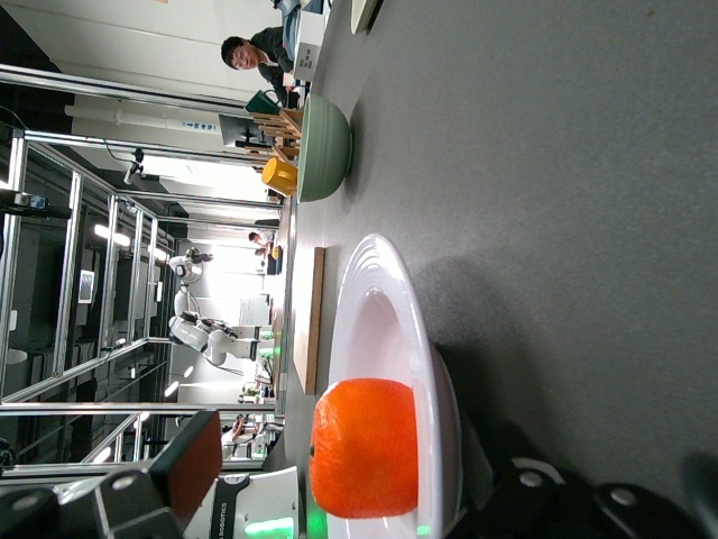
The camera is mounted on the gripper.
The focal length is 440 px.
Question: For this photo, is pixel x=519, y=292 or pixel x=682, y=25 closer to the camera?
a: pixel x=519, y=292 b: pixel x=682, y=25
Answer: b

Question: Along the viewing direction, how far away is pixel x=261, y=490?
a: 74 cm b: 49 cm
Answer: a

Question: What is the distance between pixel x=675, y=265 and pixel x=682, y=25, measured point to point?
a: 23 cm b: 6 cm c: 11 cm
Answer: b

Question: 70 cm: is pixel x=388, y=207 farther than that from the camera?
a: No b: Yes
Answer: a

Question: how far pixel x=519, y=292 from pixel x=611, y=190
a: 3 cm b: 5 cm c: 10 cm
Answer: b

